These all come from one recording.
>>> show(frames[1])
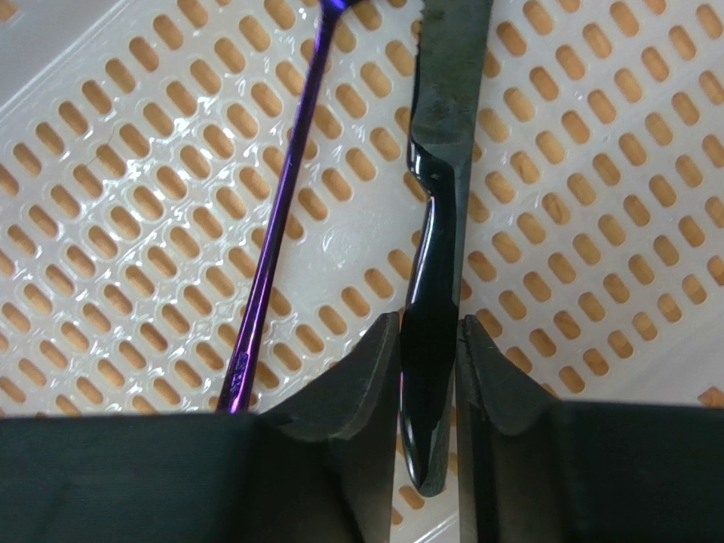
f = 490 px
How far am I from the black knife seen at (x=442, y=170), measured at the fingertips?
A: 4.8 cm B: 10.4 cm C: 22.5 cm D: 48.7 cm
A
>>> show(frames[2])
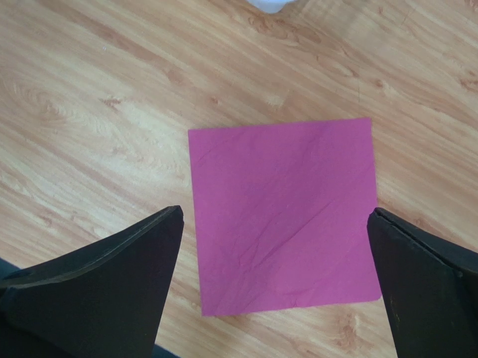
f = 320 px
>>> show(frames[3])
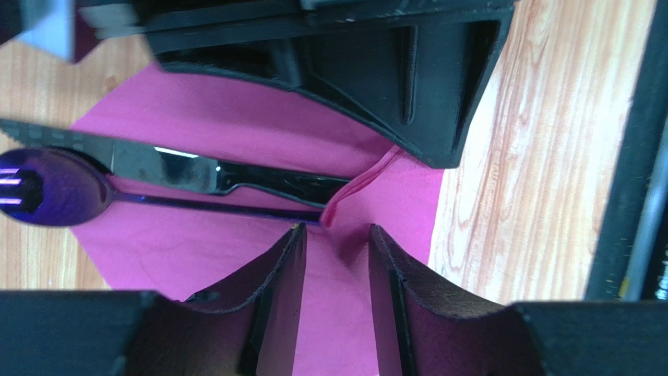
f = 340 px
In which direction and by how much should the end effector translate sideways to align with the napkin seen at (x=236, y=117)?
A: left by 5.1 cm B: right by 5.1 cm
A
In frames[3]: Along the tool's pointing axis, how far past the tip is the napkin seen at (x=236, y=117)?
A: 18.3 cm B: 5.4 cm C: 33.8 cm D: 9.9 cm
B
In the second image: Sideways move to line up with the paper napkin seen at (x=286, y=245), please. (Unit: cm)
right by 1.3 cm
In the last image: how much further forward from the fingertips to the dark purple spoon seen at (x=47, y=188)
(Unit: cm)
1.5 cm
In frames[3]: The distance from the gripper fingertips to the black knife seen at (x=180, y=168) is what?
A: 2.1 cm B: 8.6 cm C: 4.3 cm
B
